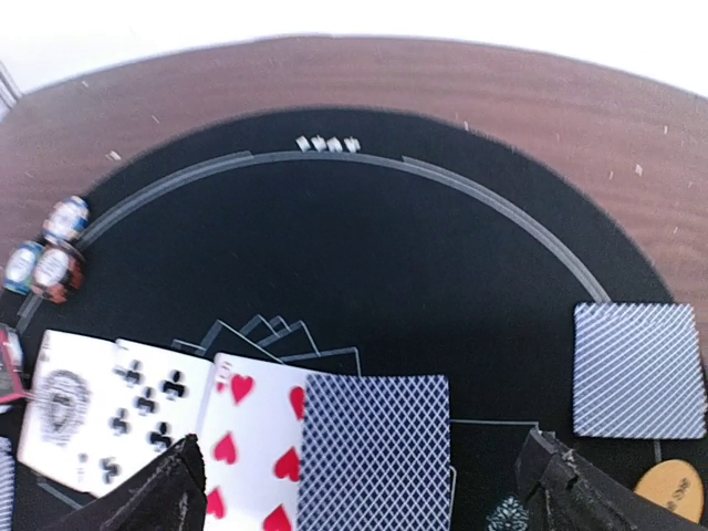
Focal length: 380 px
Query: Which sits further from the lens, the spot at (261, 54) or the spot at (553, 183)?
Result: The spot at (261, 54)
Query: Which sits further from the lens, the spot at (488, 377) or the spot at (238, 258)?
Result: The spot at (238, 258)
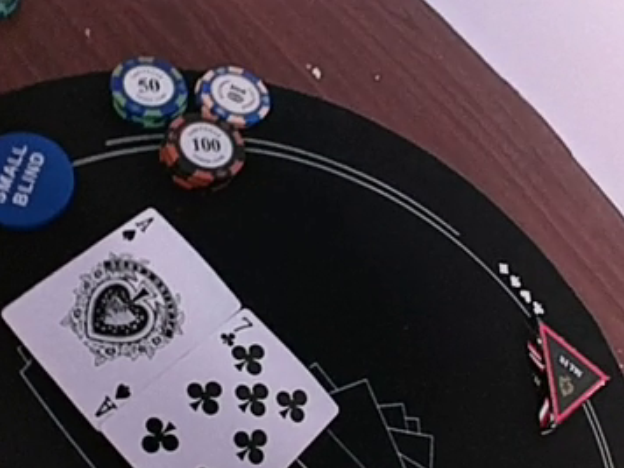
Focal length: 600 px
Query: Which sits further from the lens, the spot at (570, 56) or the spot at (456, 351)?
Result: The spot at (570, 56)
Query: Which sits further from the lens, the spot at (474, 465) or the spot at (35, 353)?
Result: The spot at (474, 465)
